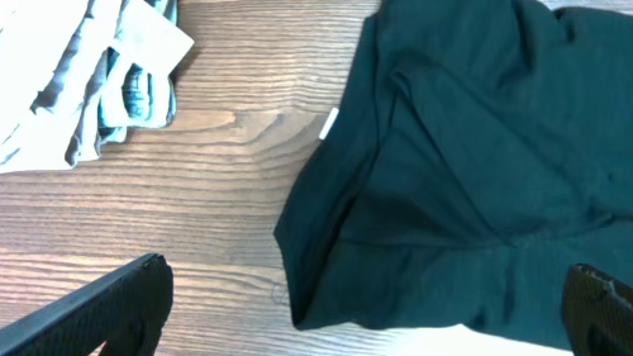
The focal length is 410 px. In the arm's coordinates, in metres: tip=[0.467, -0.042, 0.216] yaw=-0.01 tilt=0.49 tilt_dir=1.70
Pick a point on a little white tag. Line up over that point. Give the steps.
Little white tag: pixel (153, 42)
Where the gripper would land: (388, 185)
Gap right in the picture ≈ -0.161 m
Gap up in the picture ≈ 0.099 m
Picture right, in the arm's axes = (cos(yaw), sin(yaw)) = (cos(-0.01), sin(-0.01)) = (1.000, -0.010)
Picture up, in the arm's axes = (-sin(yaw), cos(yaw)) = (0.010, 1.000)
Move = gap right × picture right + gap up × picture up = -0.161 × (1.000, -0.010) + 0.099 × (0.010, 1.000) = (-0.160, 0.101) m
New position = tip + move = (0.467, -0.042) + (-0.160, 0.101) = (0.307, 0.059) m
Length of the move = √((-0.160)² + 0.101²) = 0.189 m
Lined up to begin with (within 0.02 m)? 0.189 ≥ 0.02, so no
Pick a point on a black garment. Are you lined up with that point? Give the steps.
Black garment: pixel (550, 142)
Where the gripper would land: (388, 185)
Gap right in the picture ≈ 0.120 m
Gap up in the picture ≈ 0.034 m
Picture right, in the arm's axes = (cos(yaw), sin(yaw)) = (cos(-0.01), sin(-0.01)) = (1.000, -0.010)
Picture up, in the arm's axes = (-sin(yaw), cos(yaw)) = (0.010, 1.000)
Move = gap right × picture right + gap up × picture up = 0.120 × (1.000, -0.010) + 0.034 × (0.010, 1.000) = (0.120, 0.033) m
New position = tip + move = (0.467, -0.042) + (0.120, 0.033) = (0.587, -0.009) m
Length of the move = √(0.120² + 0.033²) = 0.124 m
Lined up (within 0.02 m)? 0.124 ≥ 0.02, so no
